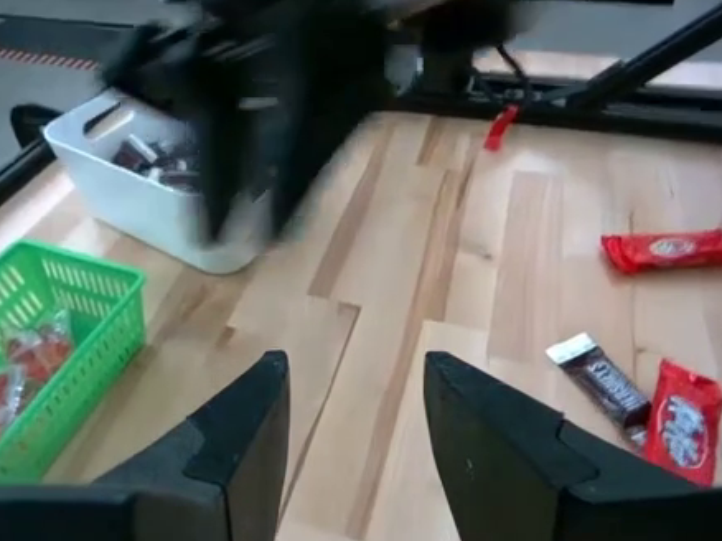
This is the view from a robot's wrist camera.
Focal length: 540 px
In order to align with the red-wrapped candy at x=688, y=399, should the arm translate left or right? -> For the red-wrapped candy at x=688, y=399, it's right.
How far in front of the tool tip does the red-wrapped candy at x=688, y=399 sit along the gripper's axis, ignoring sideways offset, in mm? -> Still 155 millimeters.
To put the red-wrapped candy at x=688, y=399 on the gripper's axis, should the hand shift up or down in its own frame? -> You'd move down.
